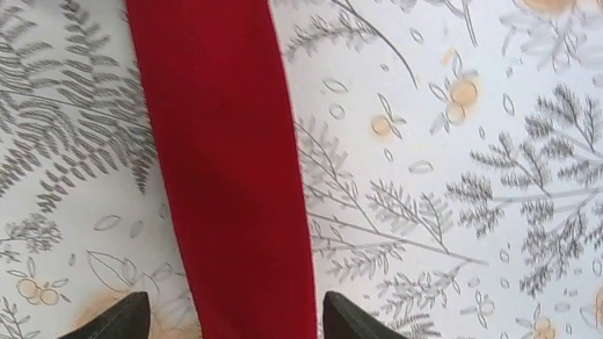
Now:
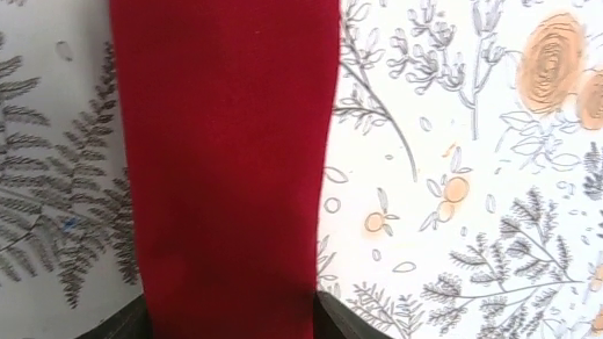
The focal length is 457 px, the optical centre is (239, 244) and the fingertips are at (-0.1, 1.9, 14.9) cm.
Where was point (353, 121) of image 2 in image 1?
[344, 40]
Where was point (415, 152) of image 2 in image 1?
[411, 61]
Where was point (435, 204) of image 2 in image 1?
[443, 107]
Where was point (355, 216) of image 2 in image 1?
[360, 121]
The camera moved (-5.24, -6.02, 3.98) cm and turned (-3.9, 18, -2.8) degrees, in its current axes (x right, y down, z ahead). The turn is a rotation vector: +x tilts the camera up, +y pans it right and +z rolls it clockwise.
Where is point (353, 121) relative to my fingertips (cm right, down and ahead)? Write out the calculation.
In image 1: (344, 40)
Lens distortion: small
With the camera's turn undone = (344, 40) rotated by (3.9, -18, 2.8) degrees = (210, 9)
Disparity in x = 210 - 353 = -143 px
Pixels from centre = 210 - 239 = -29 px
Depth = (focal length * move right - pixels from centre * move ahead) / disparity = (457 * (-5.24) - (-29) * 3.98) / (-143) = (-2394.68 - (-115.42)) / (-143) = -2279.26 / (-143) = 15.9 cm
Right of the camera = (x - centre x) * depth / focal length = (353 - 239) * 15.9 / 457 = 4.0 cm
Down from the camera = (y - centre y) * depth / focal length = (121 - 244) * 15.9 / 457 = -4.3 cm
Offset = (right, down, depth) - fingertips = (4.0, -4.3, 15.9) - (-0.1, 1.9, 14.9) = (4.1, -6.2, 1.0) cm
If I closed now, would that point be between the fingertips? no
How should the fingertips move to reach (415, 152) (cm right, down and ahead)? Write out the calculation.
In image 1: (411, 61)
Lens distortion: small
With the camera's turn undone = (411, 61) rotated by (3.9, -18, 2.8) degrees = (271, 42)
Disparity in x = 271 - 415 = -144 px
Pixels from centre = 271 - 239 = 32 px
Depth = (focal length * move right - pixels from centre * move ahead) / disparity = (457 * (-5.24) - 32 * 3.98) / (-144) = (-2394.68 - 127.36) / (-144) = -2522.04 / (-144) = 17.5 cm
Right of the camera = (x - centre x) * depth / focal length = (415 - 239) * 17.5 / 457 = 6.7 cm
Down from the camera = (y - centre y) * depth / focal length = (152 - 244) * 17.5 / 457 = -3.5 cm
Offset = (right, down, depth) - fingertips = (6.7, -3.5, 17.5) - (-0.1, 1.9, 14.9) = (6.8, -5.4, 2.6) cm
If I closed now, would that point be between the fingertips? no
